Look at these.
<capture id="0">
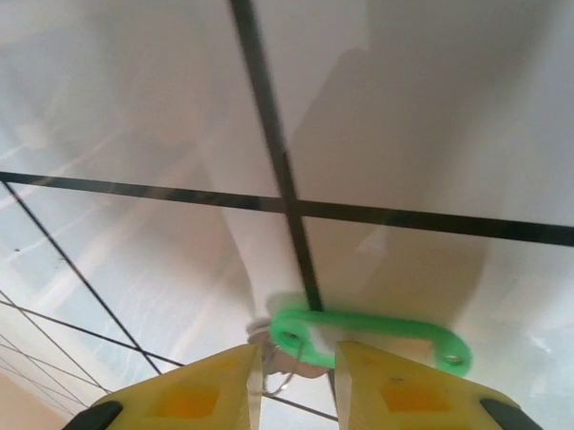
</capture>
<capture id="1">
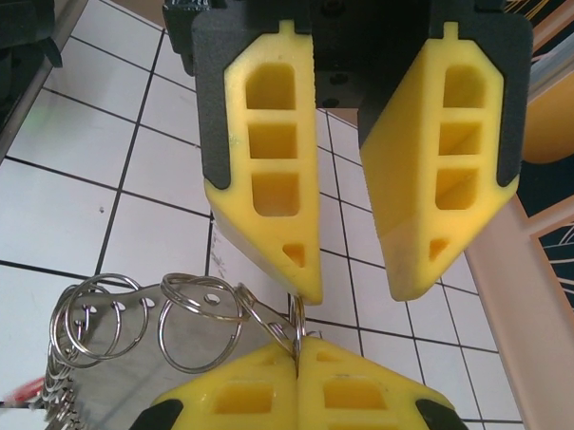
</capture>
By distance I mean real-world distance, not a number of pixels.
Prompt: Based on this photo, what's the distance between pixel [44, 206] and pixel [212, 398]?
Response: Pixel [44, 206] and pixel [212, 398] sit about 33.6 centimetres from each other.

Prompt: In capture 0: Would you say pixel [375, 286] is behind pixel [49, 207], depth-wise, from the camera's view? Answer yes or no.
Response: No

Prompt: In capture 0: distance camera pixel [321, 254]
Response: The estimated depth of pixel [321, 254] from the camera is 7.8 centimetres.

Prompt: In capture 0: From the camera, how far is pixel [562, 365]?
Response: Along the camera's viewing axis, pixel [562, 365] is 7.1 centimetres out.

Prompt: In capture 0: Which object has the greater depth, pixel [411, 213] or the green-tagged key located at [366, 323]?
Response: Between pixel [411, 213] and the green-tagged key located at [366, 323], the greater distance from the camera belongs to the green-tagged key located at [366, 323].

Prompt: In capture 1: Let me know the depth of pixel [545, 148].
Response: By my estimate, pixel [545, 148] is 67.4 centimetres from the camera.

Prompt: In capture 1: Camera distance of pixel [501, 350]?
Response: The photo places pixel [501, 350] at a depth of 60.3 centimetres.

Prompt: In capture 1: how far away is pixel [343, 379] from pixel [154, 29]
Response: The Euclidean distance from pixel [154, 29] to pixel [343, 379] measures 59.6 centimetres.

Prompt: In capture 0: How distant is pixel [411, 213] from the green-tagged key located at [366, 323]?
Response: A straight line from the green-tagged key located at [366, 323] to pixel [411, 213] would be 3.4 centimetres long.

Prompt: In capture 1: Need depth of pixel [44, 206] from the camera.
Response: Pixel [44, 206] lies at roughly 33.1 centimetres from the camera.

